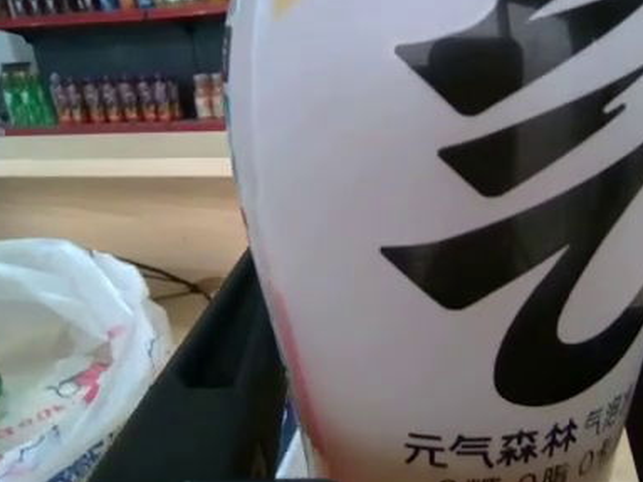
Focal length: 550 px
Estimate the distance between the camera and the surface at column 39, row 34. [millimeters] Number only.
2393
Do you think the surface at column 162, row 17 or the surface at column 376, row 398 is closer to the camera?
surface at column 376, row 398
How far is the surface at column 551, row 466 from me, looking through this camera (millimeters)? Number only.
74
